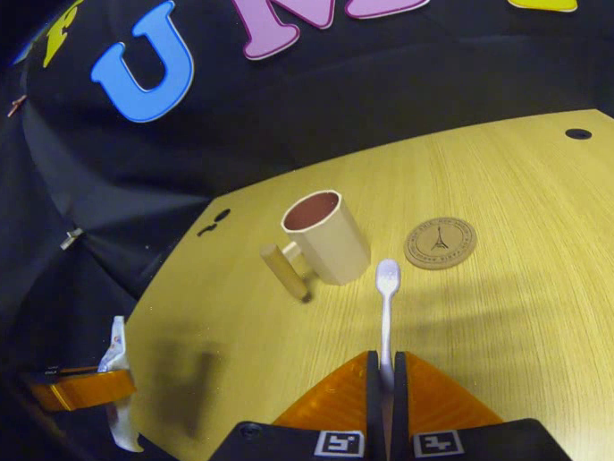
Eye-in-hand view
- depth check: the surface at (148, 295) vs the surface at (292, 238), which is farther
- The surface at (148, 295) is deeper.
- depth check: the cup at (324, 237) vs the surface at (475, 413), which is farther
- The cup at (324, 237) is deeper.
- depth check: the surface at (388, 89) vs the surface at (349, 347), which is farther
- The surface at (388, 89) is deeper.
